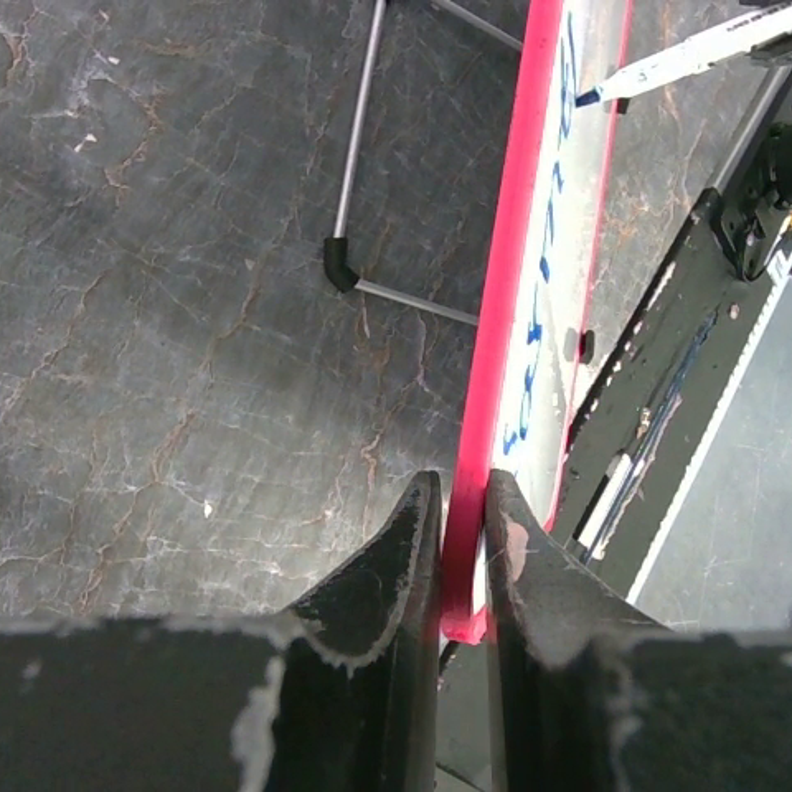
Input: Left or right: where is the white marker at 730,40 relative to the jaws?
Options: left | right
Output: right
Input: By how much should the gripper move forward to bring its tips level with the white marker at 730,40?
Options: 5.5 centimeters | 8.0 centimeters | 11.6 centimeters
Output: 11.6 centimeters
